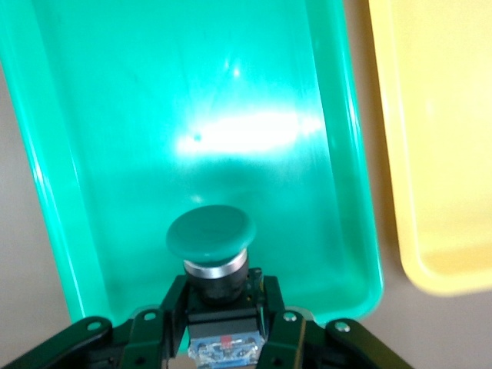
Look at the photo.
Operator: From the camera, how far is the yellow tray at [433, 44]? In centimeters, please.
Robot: 24.1 cm
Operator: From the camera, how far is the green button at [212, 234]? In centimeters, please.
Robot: 13.2 cm
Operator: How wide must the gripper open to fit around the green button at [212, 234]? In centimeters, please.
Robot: 4.0 cm
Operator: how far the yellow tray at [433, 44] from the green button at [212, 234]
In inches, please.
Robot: 9.5 in
